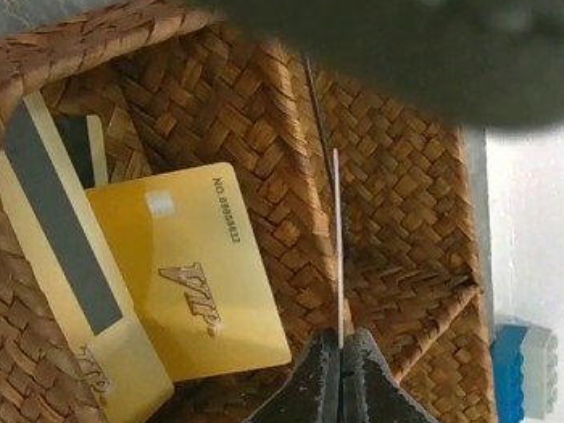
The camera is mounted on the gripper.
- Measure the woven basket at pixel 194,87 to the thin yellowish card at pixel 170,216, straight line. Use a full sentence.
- The vector from the woven basket at pixel 194,87 to the thin yellowish card at pixel 170,216 has a length of 4.4cm.
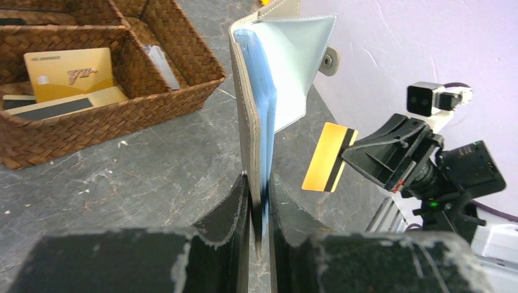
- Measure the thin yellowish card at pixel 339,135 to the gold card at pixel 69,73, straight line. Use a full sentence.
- The vector from the thin yellowish card at pixel 339,135 to the gold card at pixel 69,73 has a length of 31.2cm.
